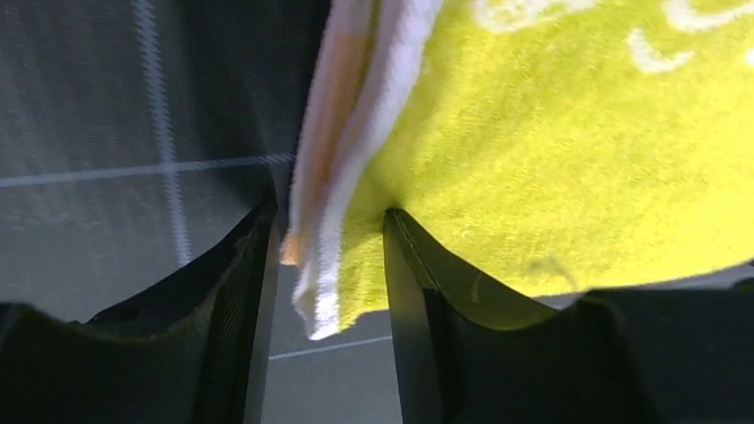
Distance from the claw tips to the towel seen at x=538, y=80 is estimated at seven centimetres.
